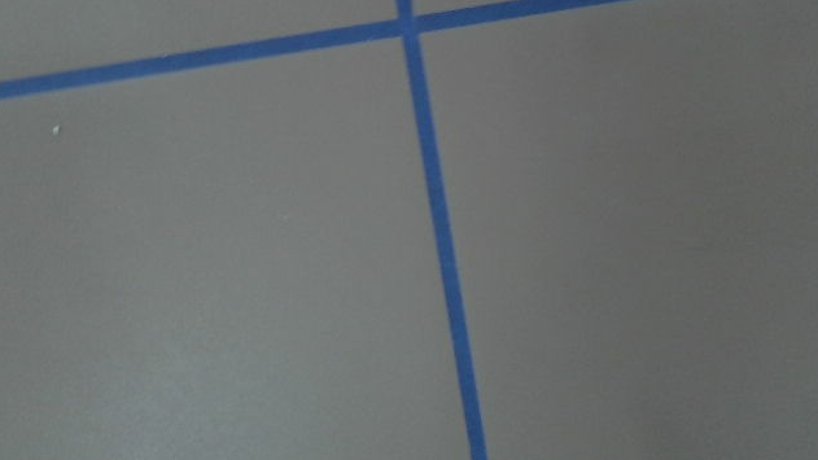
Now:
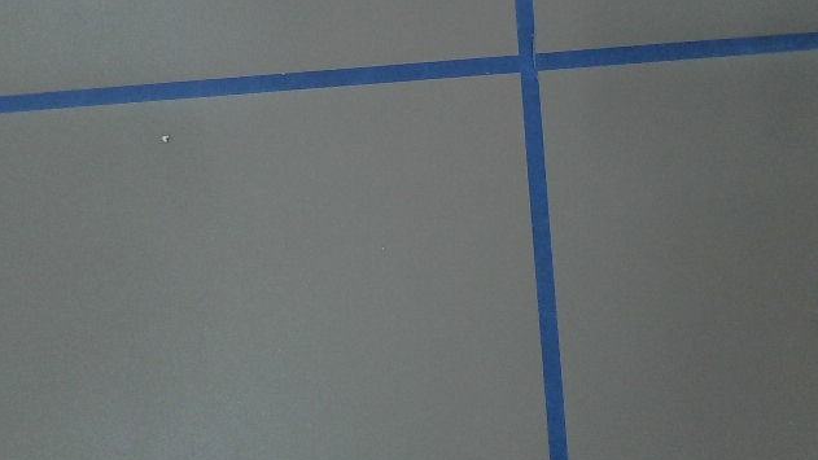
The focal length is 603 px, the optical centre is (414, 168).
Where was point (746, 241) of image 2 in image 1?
[626, 179]
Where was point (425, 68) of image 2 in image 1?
[308, 39]
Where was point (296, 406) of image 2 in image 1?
[222, 372]
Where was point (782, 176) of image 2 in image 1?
[657, 115]
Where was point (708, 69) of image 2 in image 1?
[583, 17]
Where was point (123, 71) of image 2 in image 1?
[5, 70]
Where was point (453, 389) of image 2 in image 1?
[366, 341]
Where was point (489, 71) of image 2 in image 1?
[371, 38]
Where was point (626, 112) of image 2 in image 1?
[507, 66]
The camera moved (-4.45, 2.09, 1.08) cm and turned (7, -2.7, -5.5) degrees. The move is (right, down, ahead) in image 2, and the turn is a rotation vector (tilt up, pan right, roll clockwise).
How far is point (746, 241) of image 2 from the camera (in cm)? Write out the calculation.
Same point in image 1: (626, 179)
Lens distortion: small
Corrected for the turn = (626, 179) rotated by (-7, 2.7, 5.5) degrees = (656, 276)
Disparity in x = 656 - 746 = -90 px
Pixels from centre = 656 - 414 = 242 px
Depth = (focal length * move right - pixels from centre * move ahead) / disparity = (603 * (-4.45) - 242 * 1.08) / (-90) = (-2683.35 - 261.36) / (-90) = -2944.71 / (-90) = 32.7 cm
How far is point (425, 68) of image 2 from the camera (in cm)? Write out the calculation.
Same point in image 1: (308, 39)
Lens distortion: small
Corrected for the turn = (308, 39) rotated by (-7, 2.7, 5.5) degrees = (348, 107)
Disparity in x = 348 - 425 = -77 px
Pixels from centre = 348 - 414 = -66 px
Depth = (focal length * move right - pixels from centre * move ahead) / disparity = (603 * (-4.45) - (-66) * 1.08) / (-77) = (-2683.35 - (-71.28)) / (-77) = -2612.07 / (-77) = 33.9 cm
